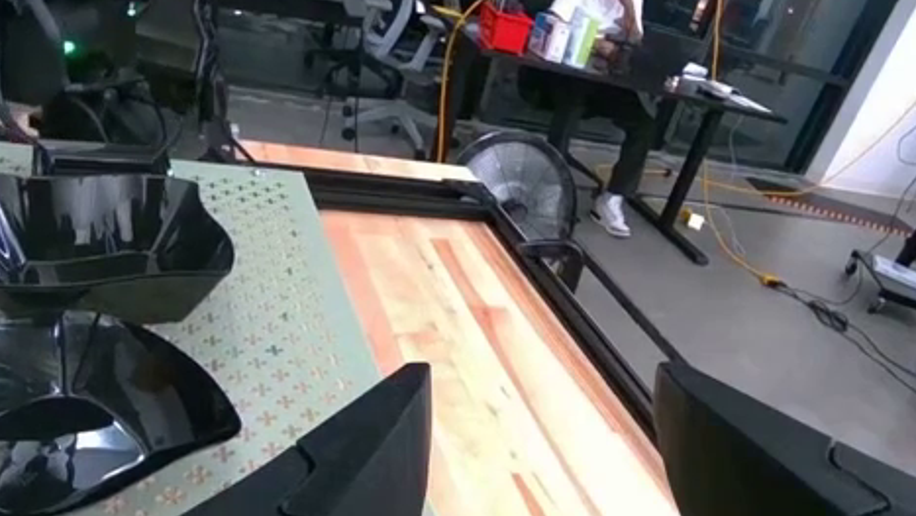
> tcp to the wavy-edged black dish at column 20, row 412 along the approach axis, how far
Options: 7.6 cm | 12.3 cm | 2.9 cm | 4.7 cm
7.6 cm
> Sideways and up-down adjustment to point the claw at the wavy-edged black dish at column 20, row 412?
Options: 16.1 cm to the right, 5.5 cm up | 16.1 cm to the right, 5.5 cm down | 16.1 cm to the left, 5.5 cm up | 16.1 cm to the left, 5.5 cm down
16.1 cm to the left, 5.5 cm down
